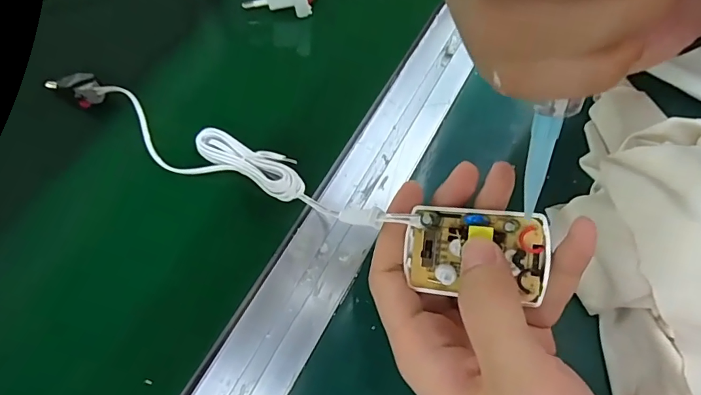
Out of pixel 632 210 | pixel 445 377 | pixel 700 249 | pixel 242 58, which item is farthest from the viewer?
pixel 242 58

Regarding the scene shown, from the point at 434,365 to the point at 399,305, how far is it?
0.095 ft

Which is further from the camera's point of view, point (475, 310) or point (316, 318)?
point (316, 318)

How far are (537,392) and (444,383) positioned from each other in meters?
0.037

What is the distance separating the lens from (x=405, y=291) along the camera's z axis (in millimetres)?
198

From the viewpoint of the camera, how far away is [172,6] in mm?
658

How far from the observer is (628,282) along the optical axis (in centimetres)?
20.9

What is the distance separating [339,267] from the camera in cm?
24.1

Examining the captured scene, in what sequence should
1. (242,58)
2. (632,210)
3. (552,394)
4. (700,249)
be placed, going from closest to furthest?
(552,394) → (700,249) → (632,210) → (242,58)

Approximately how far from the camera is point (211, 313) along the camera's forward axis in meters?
0.508

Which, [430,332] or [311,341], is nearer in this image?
[430,332]

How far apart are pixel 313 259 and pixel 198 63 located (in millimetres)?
560

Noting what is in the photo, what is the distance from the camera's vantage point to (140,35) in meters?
0.660

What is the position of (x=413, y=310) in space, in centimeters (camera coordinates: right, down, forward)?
(2.7, 4.8, 19.2)

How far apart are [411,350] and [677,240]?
0.129 meters

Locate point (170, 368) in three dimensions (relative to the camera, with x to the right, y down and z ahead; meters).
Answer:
(-0.183, 0.174, 0.458)

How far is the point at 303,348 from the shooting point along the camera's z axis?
0.740ft

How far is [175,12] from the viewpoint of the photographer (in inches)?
26.14

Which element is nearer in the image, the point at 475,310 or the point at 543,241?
the point at 475,310

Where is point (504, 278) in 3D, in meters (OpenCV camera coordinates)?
(0.056, 0.030, 0.164)

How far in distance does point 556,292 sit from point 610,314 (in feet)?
0.199

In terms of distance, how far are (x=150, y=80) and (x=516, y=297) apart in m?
0.672

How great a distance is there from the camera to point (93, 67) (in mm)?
644
